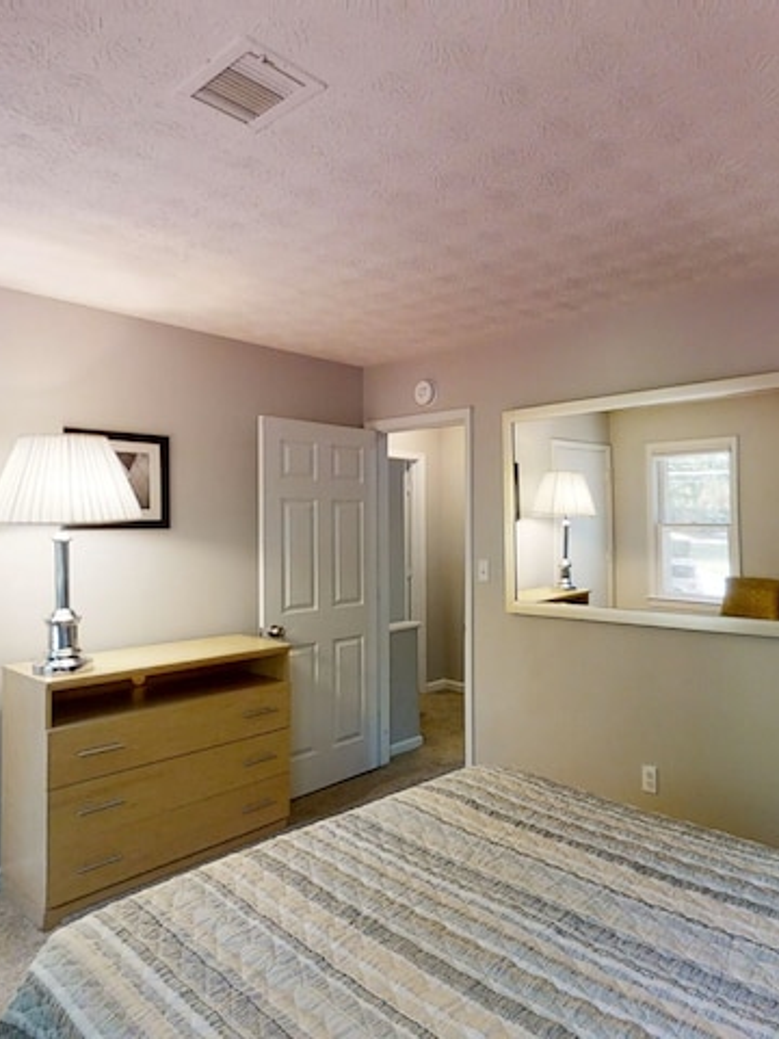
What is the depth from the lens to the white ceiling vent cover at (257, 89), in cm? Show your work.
Edges: (188, 92), (325, 84)
Real span across the view: about 29.1 cm
Span in the image = sqrt((325 - 188)^2 + (92 - 84)^2) = 137 px
Focal length: about 700 px
Distance from the camera = focal length * real span / span in the image = 700 * 29.1 / 137 = 148.7 cm
